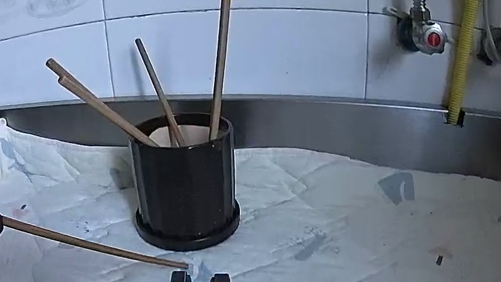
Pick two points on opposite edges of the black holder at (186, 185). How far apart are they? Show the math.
Physical size ≈ 9.6 cm
Opposite edges: (137, 190), (233, 182)
Size in pixels = sqrt((233 - 137)^2 + (190 - 182)^2) = 96 px
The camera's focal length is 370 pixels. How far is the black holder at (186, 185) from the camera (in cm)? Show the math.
Depth = focal length * physical size / size in pixels = 370 * 9.6 / 96 = 37.0 cm
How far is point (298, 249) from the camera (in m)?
0.354
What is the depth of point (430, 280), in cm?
28.5
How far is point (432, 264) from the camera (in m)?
0.302
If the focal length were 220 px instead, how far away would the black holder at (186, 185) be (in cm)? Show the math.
Depth = focal length * physical size / size in pixels = 220 * 9.6 / 96 = 22.0 cm
